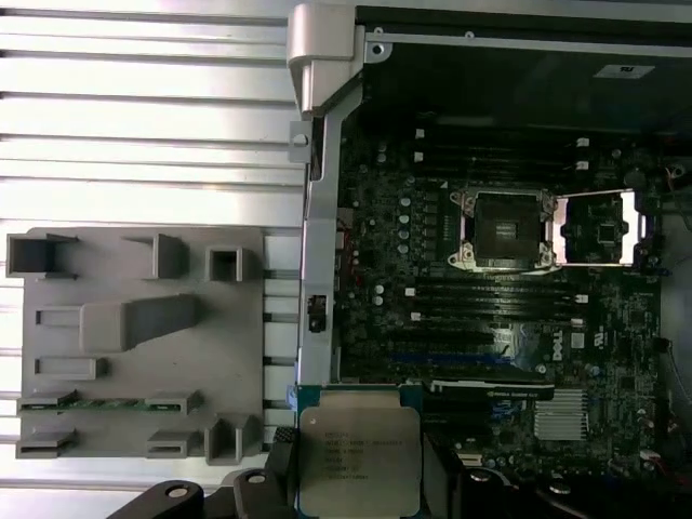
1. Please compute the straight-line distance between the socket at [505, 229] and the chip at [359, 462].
28.9 centimeters
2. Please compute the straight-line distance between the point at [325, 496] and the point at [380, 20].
23.0 centimeters
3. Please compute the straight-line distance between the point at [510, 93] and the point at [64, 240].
38.8 centimeters
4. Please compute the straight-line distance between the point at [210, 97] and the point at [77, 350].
26.2 centimeters
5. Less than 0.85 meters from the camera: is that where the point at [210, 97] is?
yes
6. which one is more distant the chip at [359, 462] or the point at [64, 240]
the point at [64, 240]
